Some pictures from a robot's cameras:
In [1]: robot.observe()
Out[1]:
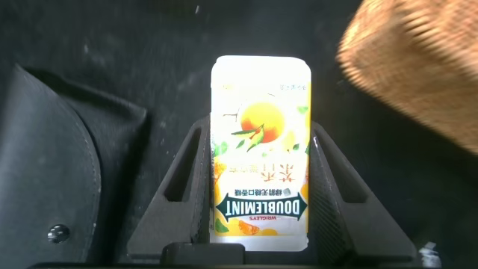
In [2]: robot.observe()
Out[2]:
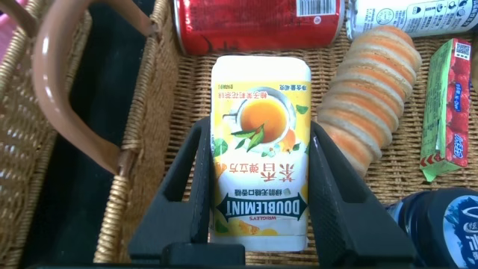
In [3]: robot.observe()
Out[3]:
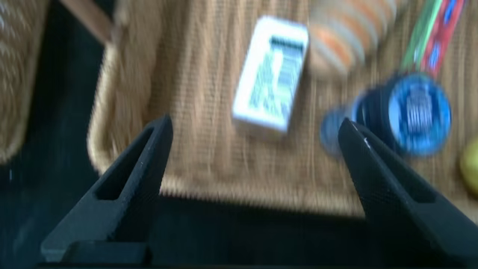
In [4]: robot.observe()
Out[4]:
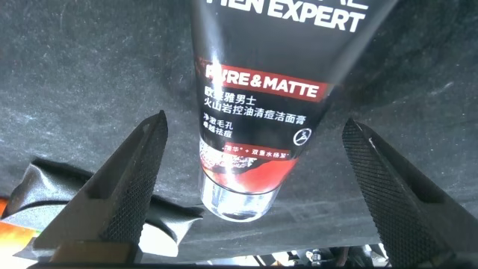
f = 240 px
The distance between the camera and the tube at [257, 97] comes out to 0.092 m.
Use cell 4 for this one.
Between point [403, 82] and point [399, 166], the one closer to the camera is point [399, 166].
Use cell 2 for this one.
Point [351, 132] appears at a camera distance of 0.181 m.
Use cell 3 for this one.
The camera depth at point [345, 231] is 0.209 m.
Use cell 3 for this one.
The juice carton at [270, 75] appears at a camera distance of 0.176 m.
